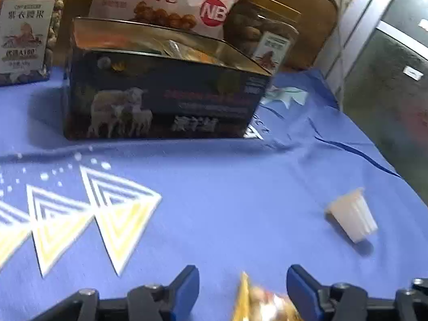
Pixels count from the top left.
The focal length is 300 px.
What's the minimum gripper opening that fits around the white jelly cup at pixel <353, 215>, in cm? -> 3.8 cm.
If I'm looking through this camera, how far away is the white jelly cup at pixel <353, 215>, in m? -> 0.278 m.
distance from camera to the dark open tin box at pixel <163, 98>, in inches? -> 9.6 in.
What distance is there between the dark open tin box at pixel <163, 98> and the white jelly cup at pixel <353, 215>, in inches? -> 8.1 in.
